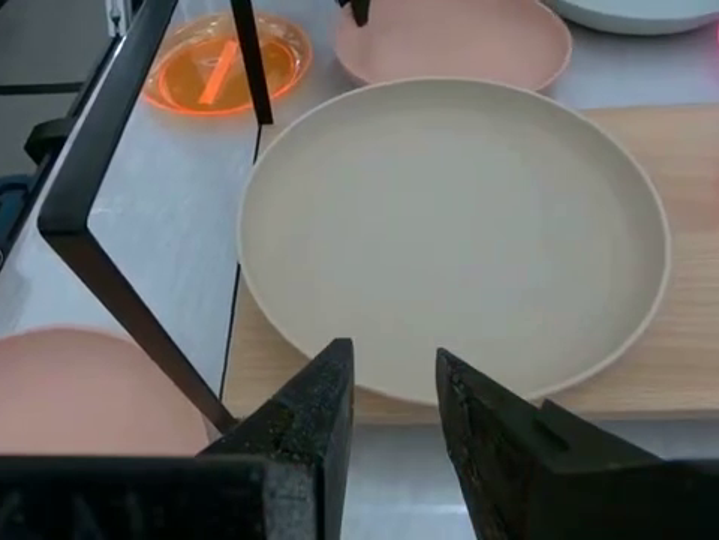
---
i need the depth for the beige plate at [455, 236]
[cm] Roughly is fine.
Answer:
26 centimeters
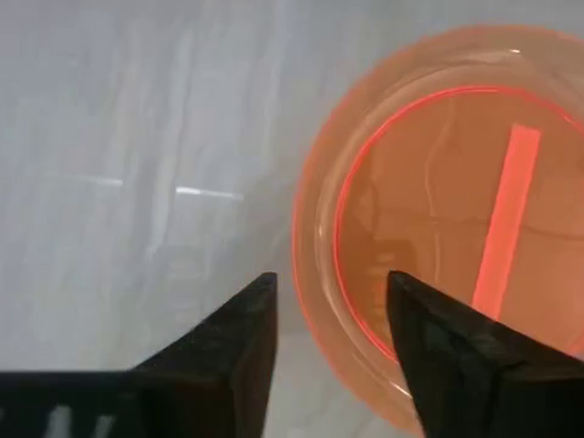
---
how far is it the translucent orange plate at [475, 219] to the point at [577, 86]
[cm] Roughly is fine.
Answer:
7 centimeters
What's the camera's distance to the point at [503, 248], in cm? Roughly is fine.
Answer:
16 centimeters
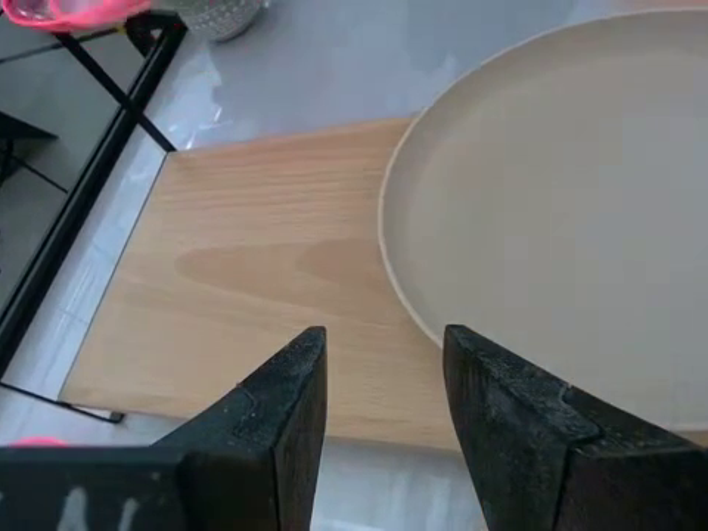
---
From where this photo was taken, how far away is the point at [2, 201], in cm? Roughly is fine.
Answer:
231 centimeters
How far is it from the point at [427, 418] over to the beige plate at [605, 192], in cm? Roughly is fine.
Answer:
13 centimeters
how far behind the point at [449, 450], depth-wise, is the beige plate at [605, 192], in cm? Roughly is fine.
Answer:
3 centimeters
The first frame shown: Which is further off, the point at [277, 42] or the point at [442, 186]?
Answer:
the point at [277, 42]
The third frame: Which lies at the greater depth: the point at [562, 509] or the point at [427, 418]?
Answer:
the point at [427, 418]
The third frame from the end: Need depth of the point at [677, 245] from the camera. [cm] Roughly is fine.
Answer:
25 centimeters
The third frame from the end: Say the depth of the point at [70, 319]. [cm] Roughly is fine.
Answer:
29 centimeters
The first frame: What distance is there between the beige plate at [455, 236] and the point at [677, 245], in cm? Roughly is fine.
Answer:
11 centimeters
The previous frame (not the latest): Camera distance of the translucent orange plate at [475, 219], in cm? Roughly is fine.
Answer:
16 centimeters
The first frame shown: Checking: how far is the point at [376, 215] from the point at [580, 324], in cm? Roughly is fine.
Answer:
11 centimeters
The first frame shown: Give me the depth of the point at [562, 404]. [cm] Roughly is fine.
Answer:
21 centimeters
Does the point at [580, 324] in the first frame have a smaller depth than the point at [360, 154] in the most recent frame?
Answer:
yes
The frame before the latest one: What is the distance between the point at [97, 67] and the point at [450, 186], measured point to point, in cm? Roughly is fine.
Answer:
15 centimeters
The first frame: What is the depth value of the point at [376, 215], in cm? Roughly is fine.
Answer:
26 centimeters
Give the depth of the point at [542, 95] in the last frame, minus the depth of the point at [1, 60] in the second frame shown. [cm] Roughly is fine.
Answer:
10 centimeters
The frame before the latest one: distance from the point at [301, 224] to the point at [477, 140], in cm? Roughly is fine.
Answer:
8 centimeters
